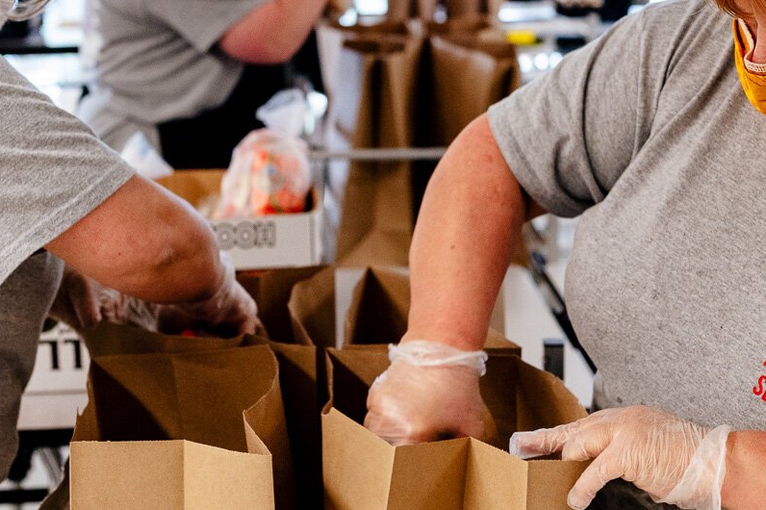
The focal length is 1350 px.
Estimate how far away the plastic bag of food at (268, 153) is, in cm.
217.6
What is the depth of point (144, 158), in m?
2.396
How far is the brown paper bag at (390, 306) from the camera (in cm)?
153.4
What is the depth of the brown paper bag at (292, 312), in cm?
162.6
